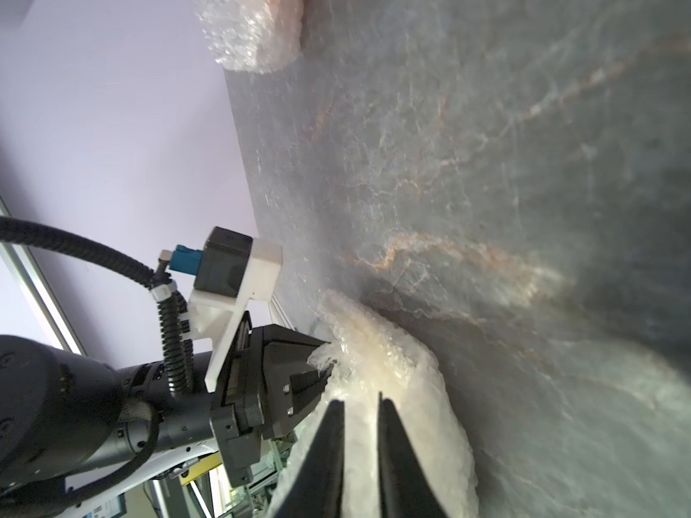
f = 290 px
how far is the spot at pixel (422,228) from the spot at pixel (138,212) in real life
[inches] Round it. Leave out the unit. 23
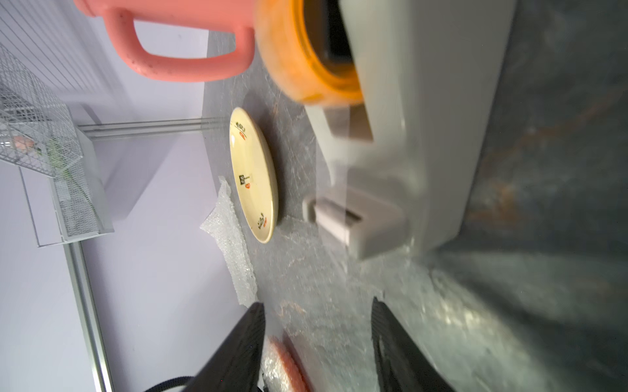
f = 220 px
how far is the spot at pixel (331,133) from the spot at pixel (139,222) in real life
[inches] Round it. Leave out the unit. 32
